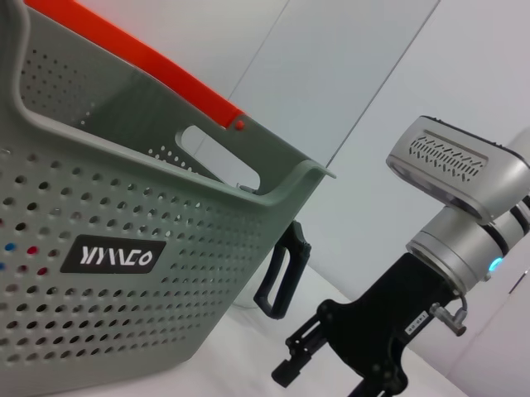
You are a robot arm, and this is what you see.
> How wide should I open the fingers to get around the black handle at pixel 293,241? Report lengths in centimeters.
3.8 cm, roughly.
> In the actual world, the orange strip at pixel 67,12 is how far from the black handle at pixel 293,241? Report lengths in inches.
About 12.1 in, straight-line.
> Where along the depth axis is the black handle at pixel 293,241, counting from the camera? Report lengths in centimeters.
Close to 54.6 cm.
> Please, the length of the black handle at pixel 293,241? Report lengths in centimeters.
Roughly 10.4 cm.
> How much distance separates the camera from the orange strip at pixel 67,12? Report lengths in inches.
The camera is 16.8 in from the orange strip at pixel 67,12.
